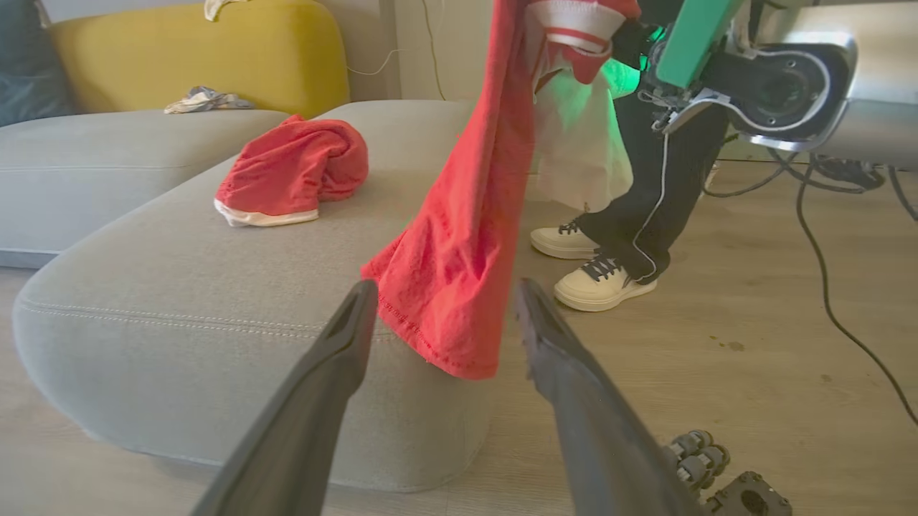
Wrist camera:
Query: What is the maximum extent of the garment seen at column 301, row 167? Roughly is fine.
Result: 0.18 m
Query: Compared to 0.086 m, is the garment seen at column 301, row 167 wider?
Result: yep
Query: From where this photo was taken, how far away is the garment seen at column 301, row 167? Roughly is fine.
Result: 0.41 m
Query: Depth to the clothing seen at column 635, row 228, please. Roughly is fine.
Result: 0.75 m
